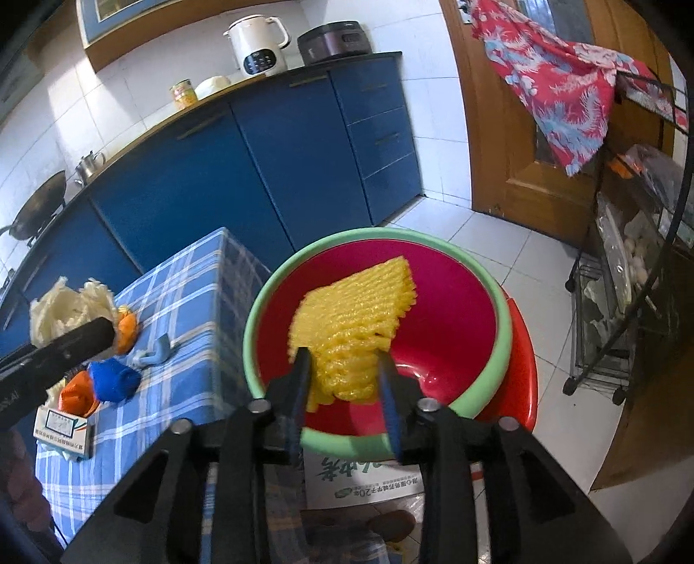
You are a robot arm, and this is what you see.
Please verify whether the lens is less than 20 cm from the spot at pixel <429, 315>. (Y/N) N
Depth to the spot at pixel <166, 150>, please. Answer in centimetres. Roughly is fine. 52
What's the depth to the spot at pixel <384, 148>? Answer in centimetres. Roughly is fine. 103
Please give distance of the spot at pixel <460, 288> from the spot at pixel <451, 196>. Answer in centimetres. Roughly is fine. 112
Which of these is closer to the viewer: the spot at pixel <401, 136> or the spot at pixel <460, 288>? spot at pixel <460, 288>
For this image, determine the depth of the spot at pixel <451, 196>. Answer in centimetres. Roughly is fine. 121
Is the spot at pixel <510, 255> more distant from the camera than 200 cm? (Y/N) N
